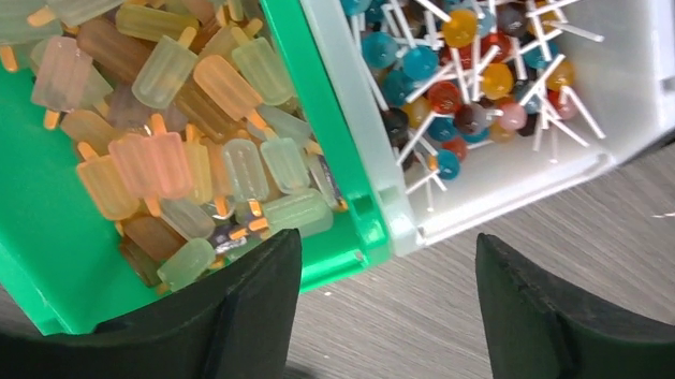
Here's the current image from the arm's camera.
The distance separating the green tray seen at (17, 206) from the fingertips is 4.8 in.
